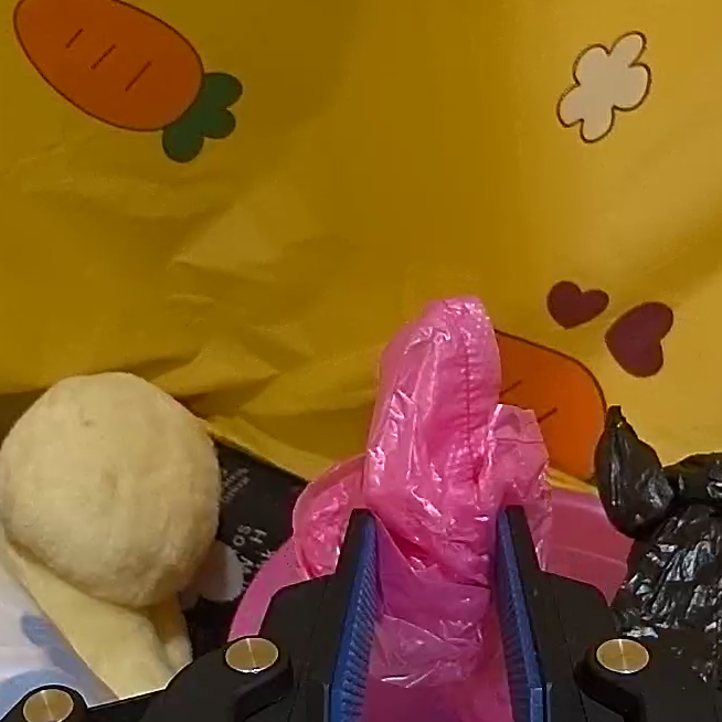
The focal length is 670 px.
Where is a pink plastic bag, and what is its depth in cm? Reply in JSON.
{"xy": [448, 456], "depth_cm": 12.1}
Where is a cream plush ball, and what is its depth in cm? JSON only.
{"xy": [105, 477], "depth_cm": 32.4}
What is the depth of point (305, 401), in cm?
52.5
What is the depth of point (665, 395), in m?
0.409
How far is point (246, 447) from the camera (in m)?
0.529
